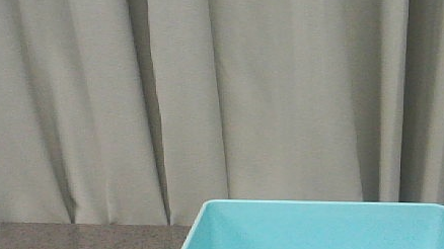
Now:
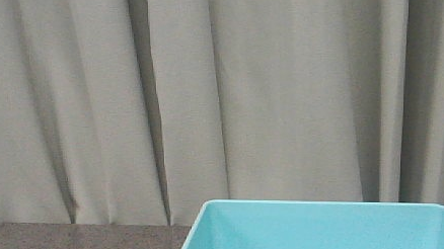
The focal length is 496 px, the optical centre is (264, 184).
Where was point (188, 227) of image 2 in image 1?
[187, 227]
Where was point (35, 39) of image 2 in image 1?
[35, 39]
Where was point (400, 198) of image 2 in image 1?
[400, 198]
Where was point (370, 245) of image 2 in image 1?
[370, 245]
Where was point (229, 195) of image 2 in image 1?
[229, 195]
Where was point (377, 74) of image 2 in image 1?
[377, 74]
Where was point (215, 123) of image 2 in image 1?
[215, 123]
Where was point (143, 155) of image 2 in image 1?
[143, 155]
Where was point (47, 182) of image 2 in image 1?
[46, 182]
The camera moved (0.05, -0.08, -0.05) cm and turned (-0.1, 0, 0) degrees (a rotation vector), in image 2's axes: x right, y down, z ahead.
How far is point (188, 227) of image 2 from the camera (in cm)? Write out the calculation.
Match in image 1: (187, 227)
Lens distortion: small
With the camera's turn undone = (187, 227) rotated by (0.1, 0, 0) degrees = (187, 226)
Shift in x = 187 - 188 = -1 px, too small to triangulate
Depth ≈ 69.6 cm
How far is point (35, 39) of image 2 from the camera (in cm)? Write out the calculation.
Match in image 1: (35, 39)
Lens distortion: small
With the camera's turn undone = (35, 39) rotated by (0.1, 0, 0) degrees = (35, 38)
Shift in y = 38 - 39 = -1 px, too small to triangulate
Depth ≈ 63.2 cm
